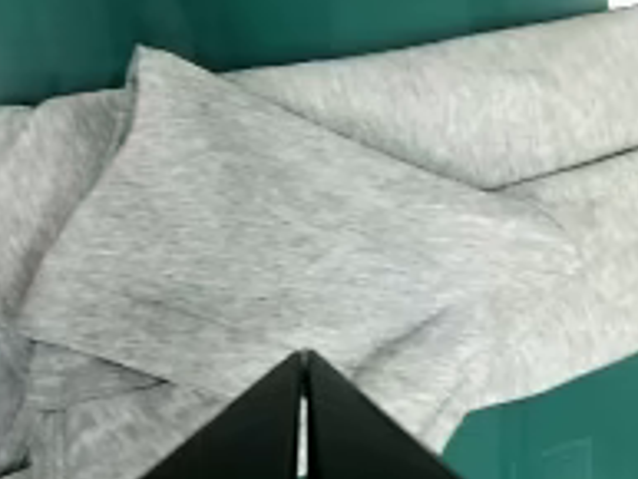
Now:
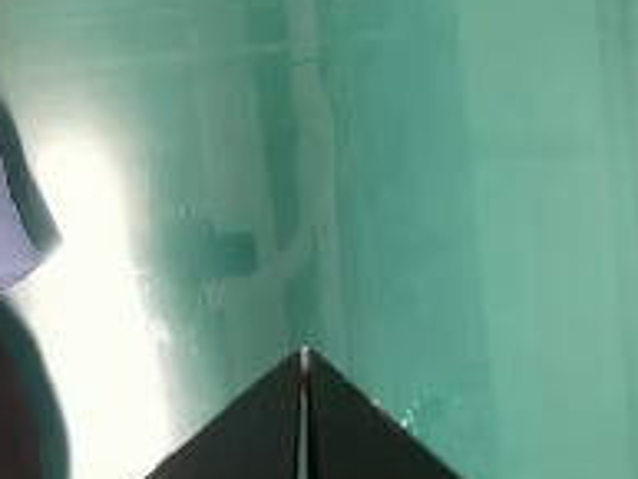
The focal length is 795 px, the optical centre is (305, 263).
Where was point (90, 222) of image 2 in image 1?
out of view
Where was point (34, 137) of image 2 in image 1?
out of view
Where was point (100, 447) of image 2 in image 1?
out of view
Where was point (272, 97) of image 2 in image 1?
out of view
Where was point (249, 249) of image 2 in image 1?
out of view
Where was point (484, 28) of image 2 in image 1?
out of view
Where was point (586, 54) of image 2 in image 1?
out of view
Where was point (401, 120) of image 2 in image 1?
out of view
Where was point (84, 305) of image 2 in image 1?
out of view
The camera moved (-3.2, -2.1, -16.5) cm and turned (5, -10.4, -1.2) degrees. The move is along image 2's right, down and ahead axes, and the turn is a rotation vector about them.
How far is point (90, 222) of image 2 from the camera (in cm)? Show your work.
Same point in image 1: out of view, so can't triangulate
Depth by eye ≈ 39.8 cm
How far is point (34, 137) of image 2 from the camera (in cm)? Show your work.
Same point in image 1: out of view, so can't triangulate
Depth by eye ≈ 39.3 cm
